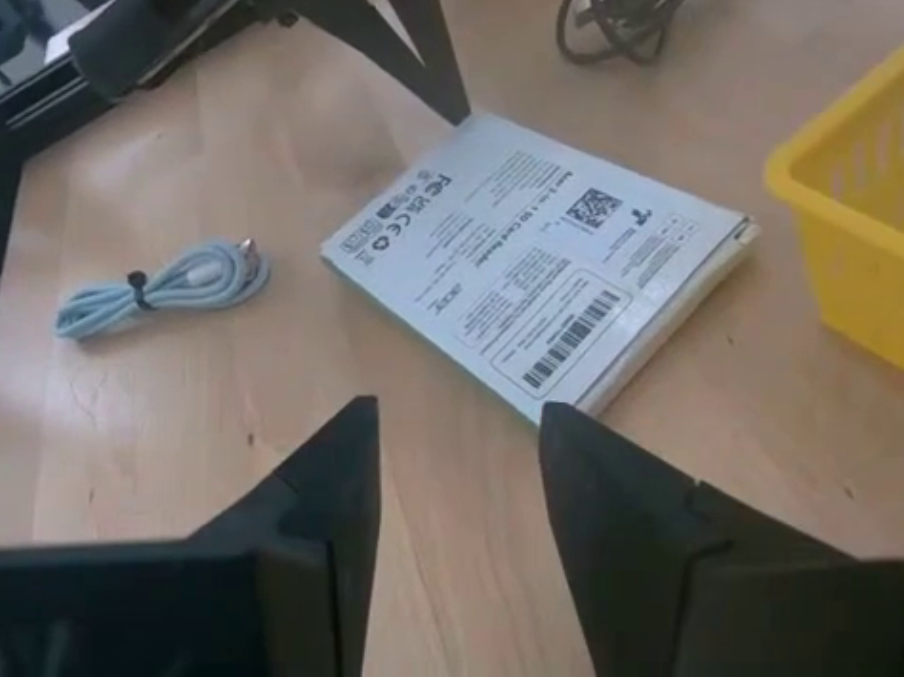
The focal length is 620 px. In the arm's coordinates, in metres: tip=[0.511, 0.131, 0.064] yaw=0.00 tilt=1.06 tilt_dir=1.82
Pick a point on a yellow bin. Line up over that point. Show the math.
Yellow bin: pixel (903, 178)
Going straight down, the gripper lands at: (569, 550)
Offset right in the picture ≈ 0.096 m
Offset up in the picture ≈ 0.067 m
Picture right, in the arm's axes = (cos(yaw), sin(yaw)) = (cos(0.00), sin(0.00)) = (1.000, 0.000)
Picture up, in the arm's axes = (-sin(yaw), cos(yaw)) = (0.000, 1.000)
Move = offset right × picture right + offset up × picture up = 0.096 × (1.000, 0.000) + 0.067 × (0.000, 1.000) = (0.096, 0.067) m
New position = tip + move = (0.511, 0.131) + (0.096, 0.067) = (0.607, 0.198) m
Distance to move = √(0.096² + 0.067²) = 0.117 m
Lined up before the move (within 0.02 m)? 0.117 ≥ 0.02, so no
